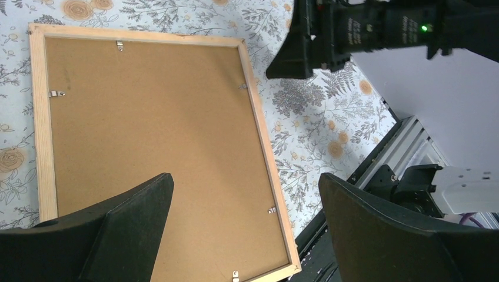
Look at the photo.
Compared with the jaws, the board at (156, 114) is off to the left.
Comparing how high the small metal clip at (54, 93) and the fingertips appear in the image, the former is higher.
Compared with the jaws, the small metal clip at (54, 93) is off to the left.
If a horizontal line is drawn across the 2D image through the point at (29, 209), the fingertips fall above it.
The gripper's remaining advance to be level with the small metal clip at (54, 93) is 0.200 m.
